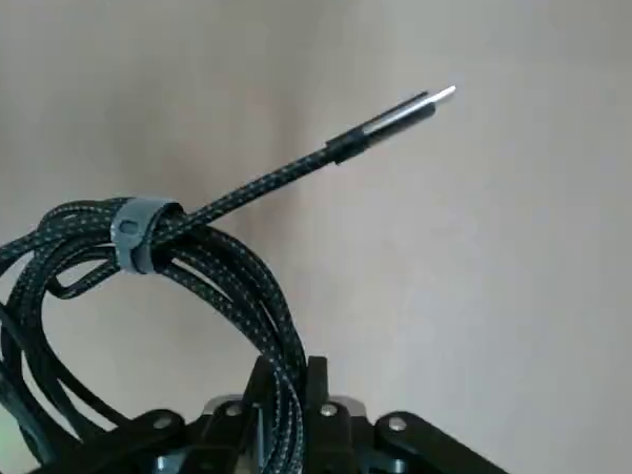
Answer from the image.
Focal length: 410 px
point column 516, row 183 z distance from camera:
29.9 centimeters.
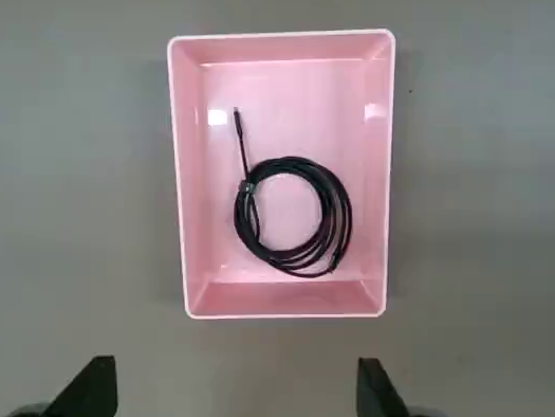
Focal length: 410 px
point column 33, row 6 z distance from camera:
51.8 centimeters.
